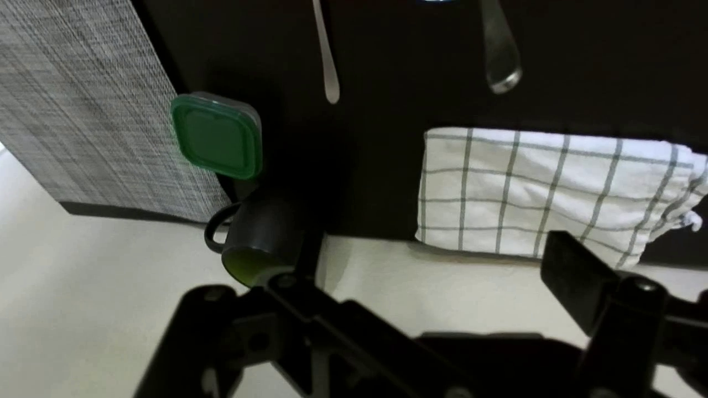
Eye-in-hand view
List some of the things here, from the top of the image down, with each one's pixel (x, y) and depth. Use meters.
metal utensil: [331, 83], 0.363 m
gray woven placemat: [86, 94], 0.441 m
green lid container: [217, 134], 0.398 m
white checkered cloth: [500, 192], 0.387 m

